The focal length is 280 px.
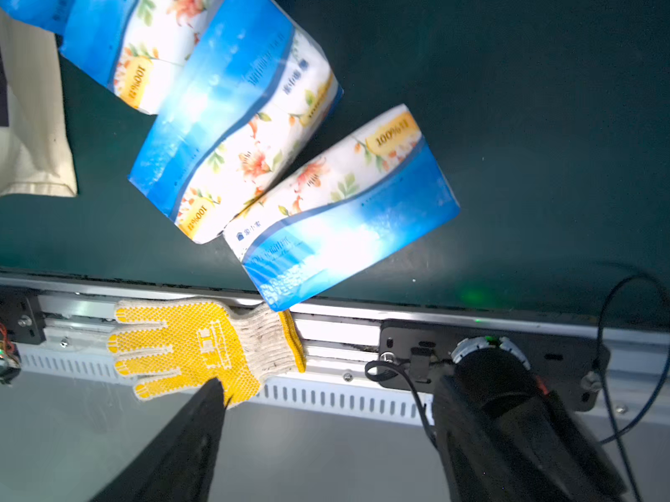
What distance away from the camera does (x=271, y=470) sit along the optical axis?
36.2cm

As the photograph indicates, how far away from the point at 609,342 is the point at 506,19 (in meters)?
0.268

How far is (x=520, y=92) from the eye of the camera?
0.218 m

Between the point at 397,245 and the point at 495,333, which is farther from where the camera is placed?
the point at 495,333

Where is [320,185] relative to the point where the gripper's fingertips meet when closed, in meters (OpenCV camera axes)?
(-0.004, -0.083, 0.064)

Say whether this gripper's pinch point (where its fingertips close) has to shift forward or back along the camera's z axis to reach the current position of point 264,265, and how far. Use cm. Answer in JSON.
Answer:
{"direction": "forward", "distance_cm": 8.2}

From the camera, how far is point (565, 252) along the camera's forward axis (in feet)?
0.822

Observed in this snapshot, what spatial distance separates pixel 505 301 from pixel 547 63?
181mm

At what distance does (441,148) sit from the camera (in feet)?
0.769

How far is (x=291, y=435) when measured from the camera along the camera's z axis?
1.119 feet

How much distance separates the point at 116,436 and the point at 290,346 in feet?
1.000

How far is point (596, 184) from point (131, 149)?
40.5 centimetres

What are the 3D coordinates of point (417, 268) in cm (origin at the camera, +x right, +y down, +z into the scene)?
(7.5, 1.4, 26.6)

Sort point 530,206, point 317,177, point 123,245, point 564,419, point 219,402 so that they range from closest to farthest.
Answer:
point 219,402 < point 317,177 < point 564,419 < point 530,206 < point 123,245

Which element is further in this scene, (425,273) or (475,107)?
(425,273)

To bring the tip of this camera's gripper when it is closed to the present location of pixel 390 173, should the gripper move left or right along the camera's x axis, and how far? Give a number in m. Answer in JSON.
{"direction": "right", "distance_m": 0.034}

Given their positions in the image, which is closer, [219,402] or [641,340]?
[219,402]

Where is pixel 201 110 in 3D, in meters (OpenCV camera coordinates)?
(-0.076, -0.074, 0.153)

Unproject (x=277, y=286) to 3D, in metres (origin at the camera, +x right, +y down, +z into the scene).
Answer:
(-0.038, 0.021, 0.183)

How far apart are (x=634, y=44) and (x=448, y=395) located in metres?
0.275

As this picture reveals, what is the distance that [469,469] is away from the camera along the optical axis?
0.082 metres

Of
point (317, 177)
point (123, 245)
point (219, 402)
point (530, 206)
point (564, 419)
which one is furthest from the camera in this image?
point (123, 245)

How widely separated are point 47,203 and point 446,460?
0.407 m

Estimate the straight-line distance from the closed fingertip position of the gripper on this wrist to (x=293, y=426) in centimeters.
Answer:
28.4

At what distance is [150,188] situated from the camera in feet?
0.559

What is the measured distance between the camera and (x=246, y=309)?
0.295 m

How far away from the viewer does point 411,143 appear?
0.147 m
